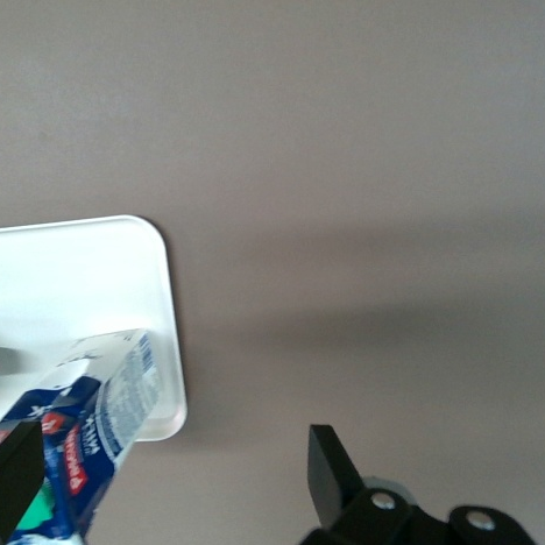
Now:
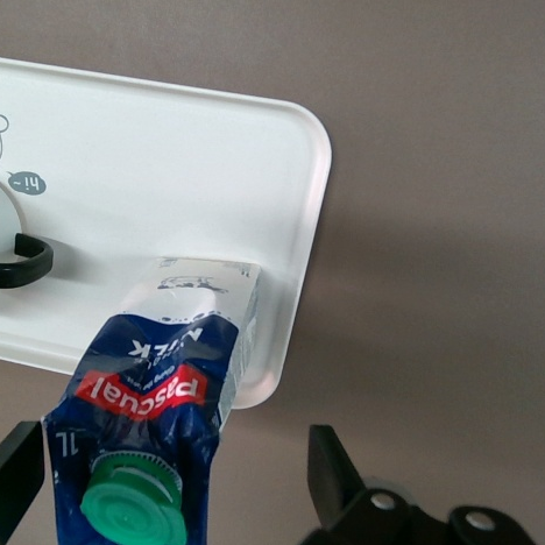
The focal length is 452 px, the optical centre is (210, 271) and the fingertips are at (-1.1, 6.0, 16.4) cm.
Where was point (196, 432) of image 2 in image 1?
[46, 450]
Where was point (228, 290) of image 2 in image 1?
[103, 355]
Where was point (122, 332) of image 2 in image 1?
[26, 402]
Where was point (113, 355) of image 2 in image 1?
[16, 419]
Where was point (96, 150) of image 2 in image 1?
[10, 278]
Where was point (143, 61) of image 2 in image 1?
[26, 212]
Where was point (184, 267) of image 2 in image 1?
[85, 344]
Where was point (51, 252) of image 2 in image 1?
out of view
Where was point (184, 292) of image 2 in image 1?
[71, 365]
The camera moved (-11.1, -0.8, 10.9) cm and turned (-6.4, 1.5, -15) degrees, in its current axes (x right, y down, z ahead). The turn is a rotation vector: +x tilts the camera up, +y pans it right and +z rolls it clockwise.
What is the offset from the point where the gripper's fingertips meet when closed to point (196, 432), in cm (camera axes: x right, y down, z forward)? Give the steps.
Same point in image 1: (46, 450)
Lens distortion: small
Corrected for the turn = (46, 450) rotated by (6.4, -1.5, 15) degrees = (4, 348)
Parallax in x = 4 - 196 = -192 px
Pixels from centre = 4 - 210 = -206 px
Depth = (focal length × move right - pixels from centre × move ahead) / parallax = (452 × (-11.1) - (-206) × 10.9) / (-192) = (-5017.2 - (-2245.4)) / (-192) = -2771.8 / (-192) = 14.4 cm
Right of the camera = (x - centre x) × depth / focal length = (196 - 210) × 14.4 / 452 = -0.4 cm
Down from the camera = (y - centre y) × depth / focal length = (432 - 271) × 14.4 / 452 = 5.1 cm
From the fingertips = (right, down, depth) - fingertips = (-0.4, 5.1, 14.4) - (-1.1, 6.0, 16.4) = (0.7, -0.9, -2.0) cm
Is that point where the fingertips would close? maybe
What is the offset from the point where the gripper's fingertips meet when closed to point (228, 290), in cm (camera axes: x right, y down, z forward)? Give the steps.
Same point in image 1: (103, 355)
Lens distortion: small
Corrected for the turn = (103, 355) rotated by (6.4, -1.5, 15) degrees = (80, 273)
Parallax in x = 80 - 228 = -148 px
Pixels from centre = 80 - 210 = -130 px
Depth = (focal length × move right - pixels from centre × move ahead) / parallax = (452 × (-11.1) - (-130) × 10.9) / (-148) = (-5017.2 - (-1417)) / (-148) = -3600.2 / (-148) = 24.3 cm
Right of the camera = (x - centre x) × depth / focal length = (228 - 210) × 24.3 / 452 = 1.0 cm
Down from the camera = (y - centre y) × depth / focal length = (290 - 271) × 24.3 / 452 = 1.0 cm
From the fingertips = (right, down, depth) - fingertips = (1.0, 1.0, 24.3) - (-1.1, 6.0, 16.4) = (2.1, -5.0, 7.9) cm
Is that point where the fingertips would close? no
